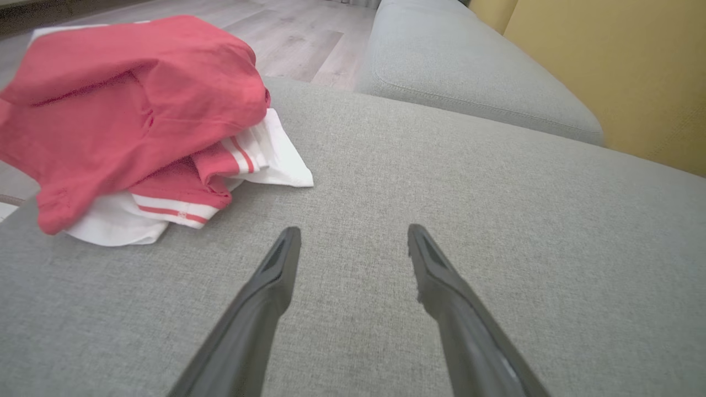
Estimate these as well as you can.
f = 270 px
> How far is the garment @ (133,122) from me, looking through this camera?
15.8 centimeters.
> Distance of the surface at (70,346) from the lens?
12.9 centimeters.
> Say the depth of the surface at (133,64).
14.5 centimeters.
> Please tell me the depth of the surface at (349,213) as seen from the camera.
20.5 centimeters.
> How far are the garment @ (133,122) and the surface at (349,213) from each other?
14.9 centimeters.
